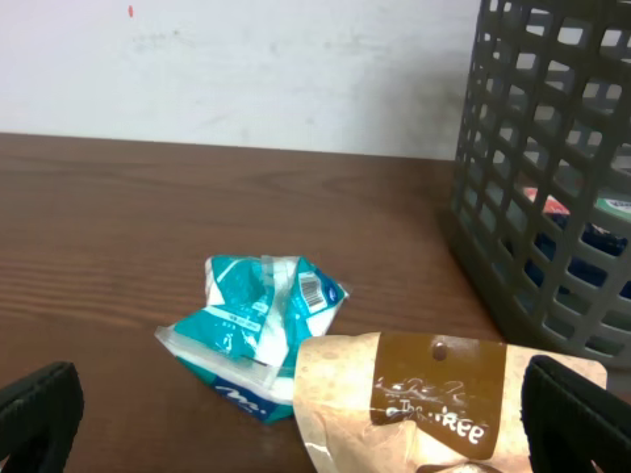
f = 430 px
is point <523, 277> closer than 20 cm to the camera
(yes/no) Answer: No
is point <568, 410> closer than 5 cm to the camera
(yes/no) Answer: No
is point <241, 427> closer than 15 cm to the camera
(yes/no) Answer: No
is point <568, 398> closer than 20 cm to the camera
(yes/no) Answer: Yes
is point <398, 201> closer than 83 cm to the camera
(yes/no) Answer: Yes
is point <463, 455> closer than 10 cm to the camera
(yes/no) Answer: No
